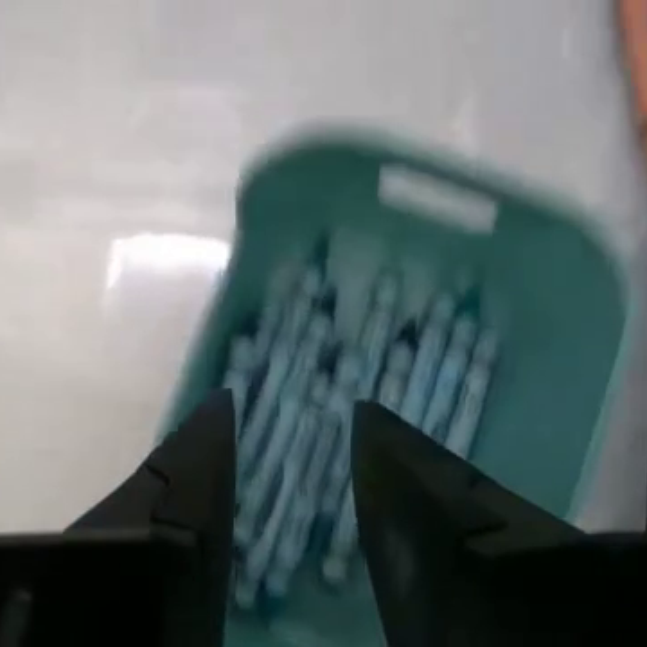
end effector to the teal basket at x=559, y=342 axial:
0.059 m
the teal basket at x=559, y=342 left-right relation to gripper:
right
